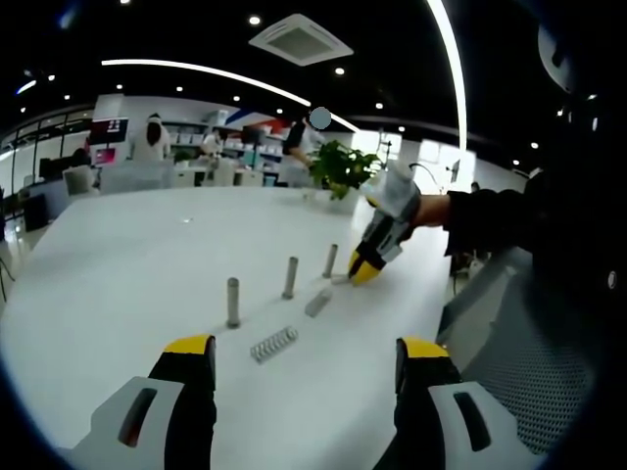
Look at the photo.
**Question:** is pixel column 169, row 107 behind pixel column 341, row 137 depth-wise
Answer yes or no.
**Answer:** No.

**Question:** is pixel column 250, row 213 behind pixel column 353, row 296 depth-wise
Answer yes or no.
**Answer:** Yes.

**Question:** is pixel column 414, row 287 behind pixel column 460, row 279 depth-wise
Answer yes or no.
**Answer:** No.

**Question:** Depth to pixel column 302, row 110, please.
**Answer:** 4.68 metres.

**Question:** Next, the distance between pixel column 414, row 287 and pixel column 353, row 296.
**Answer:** 0.15 metres.

